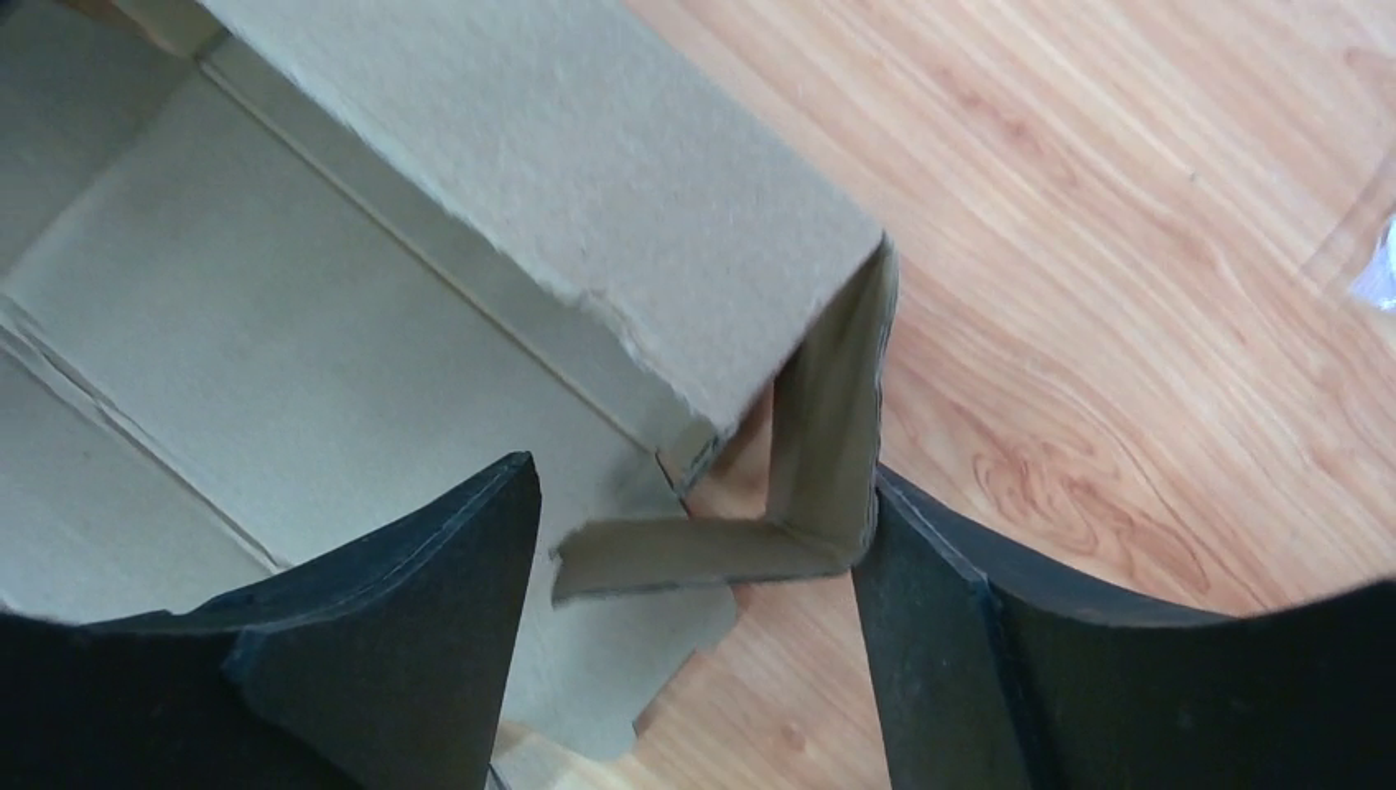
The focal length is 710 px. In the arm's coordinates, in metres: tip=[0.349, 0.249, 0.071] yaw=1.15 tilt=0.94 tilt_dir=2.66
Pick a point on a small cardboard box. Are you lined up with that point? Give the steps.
Small cardboard box: at (414, 239)
Going straight down, the gripper lands at: (657, 465)
Offset right in the image ≈ -0.071 m
Offset up in the image ≈ 0.065 m
Image right, in the arm's axes = (cos(yaw), sin(yaw)) = (cos(1.15), sin(1.15)) = (0.408, 0.913)
Image up, in the arm's axes = (-sin(yaw), cos(yaw)) = (-0.913, 0.408)
Move = offset right * image right + offset up * image up = -0.071 * (0.408, 0.913) + 0.065 * (-0.913, 0.408) = (-0.088, -0.038) m
Target = tip + move = (0.349, 0.249) + (-0.088, -0.038) = (0.261, 0.211) m
Distance to move = sqrt((-0.088)^2 + (-0.038)^2) = 0.096 m
Lined up (within 0.02 m)? 0.096 >= 0.02, so no
